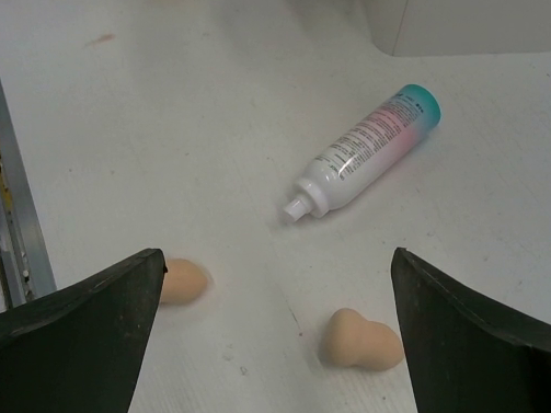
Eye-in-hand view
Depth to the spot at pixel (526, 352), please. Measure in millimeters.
64
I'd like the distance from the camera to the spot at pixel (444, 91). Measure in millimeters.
404
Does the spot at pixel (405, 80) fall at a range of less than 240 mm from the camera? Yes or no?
no
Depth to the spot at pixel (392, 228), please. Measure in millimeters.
347
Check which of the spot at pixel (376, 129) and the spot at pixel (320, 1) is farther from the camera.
spot at pixel (320, 1)
